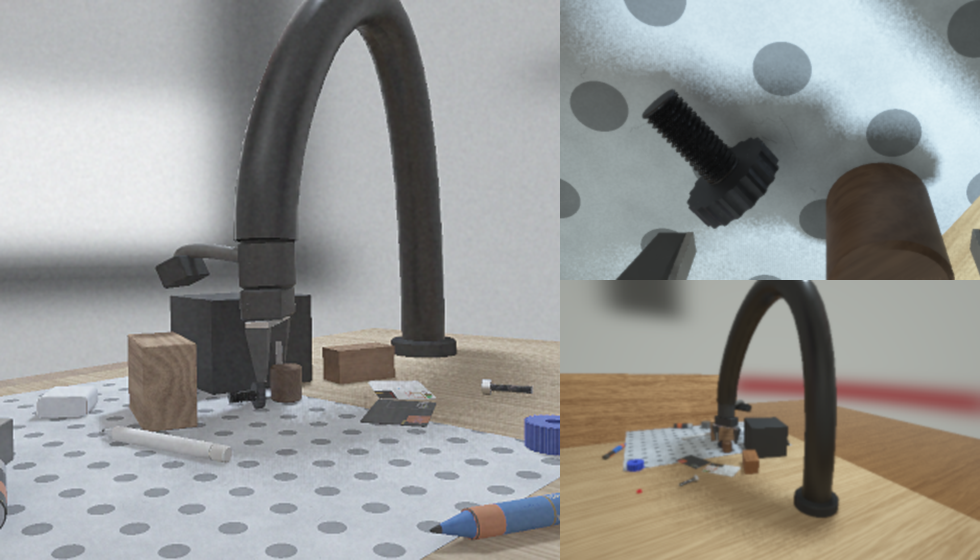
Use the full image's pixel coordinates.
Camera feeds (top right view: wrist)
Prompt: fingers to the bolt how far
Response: about 3.4 centimetres

